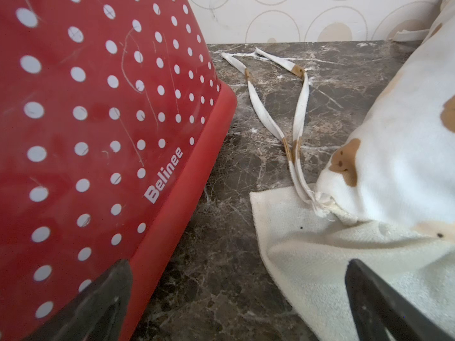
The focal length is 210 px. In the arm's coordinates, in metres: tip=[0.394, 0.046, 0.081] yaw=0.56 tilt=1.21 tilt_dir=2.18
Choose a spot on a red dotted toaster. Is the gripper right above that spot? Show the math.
Red dotted toaster: at (87, 105)
Where the gripper would land: (252, 300)
Gap right in the picture ≈ -0.069 m
Gap up in the picture ≈ 0.058 m
Picture right, in the arm's axes = (cos(yaw), sin(yaw)) = (cos(0.56), sin(0.56)) = (0.847, 0.531)
Picture up, in the arm's axes = (-sin(yaw), cos(yaw)) = (-0.531, 0.847)
Move = gap right · picture right + gap up · picture up = -0.069 · (0.847, 0.531) + 0.058 · (-0.531, 0.847) = (-0.089, 0.012) m
Goal = tip + move = (0.394, 0.046) + (-0.089, 0.012) = (0.305, 0.058) m
Length of the move = √((-0.089)² + 0.012²) = 0.090 m
Lined up (within 0.02 m)? 0.090 ≥ 0.02, so no
